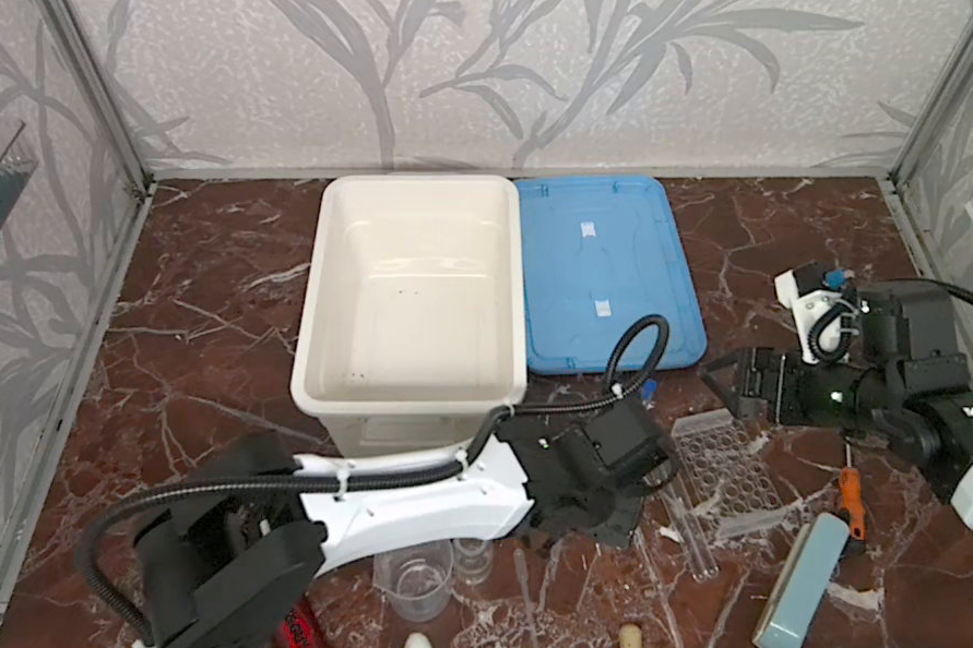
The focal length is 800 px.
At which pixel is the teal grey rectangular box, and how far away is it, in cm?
(816, 558), 81.5 cm
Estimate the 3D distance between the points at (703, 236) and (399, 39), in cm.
51.9
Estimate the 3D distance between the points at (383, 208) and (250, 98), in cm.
32.1
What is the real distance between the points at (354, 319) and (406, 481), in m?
0.553
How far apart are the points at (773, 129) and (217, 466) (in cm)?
100.9
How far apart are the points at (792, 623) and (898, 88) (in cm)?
77.4
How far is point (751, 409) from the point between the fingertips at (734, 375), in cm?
9.2
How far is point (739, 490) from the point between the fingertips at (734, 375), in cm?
16.9
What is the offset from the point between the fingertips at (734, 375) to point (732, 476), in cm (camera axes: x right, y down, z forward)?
3.1, 13.1, 10.7
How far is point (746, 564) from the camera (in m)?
0.867
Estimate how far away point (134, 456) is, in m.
0.950
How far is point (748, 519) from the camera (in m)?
0.884
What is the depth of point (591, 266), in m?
1.122
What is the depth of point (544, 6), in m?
1.064
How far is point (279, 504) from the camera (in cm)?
49.2
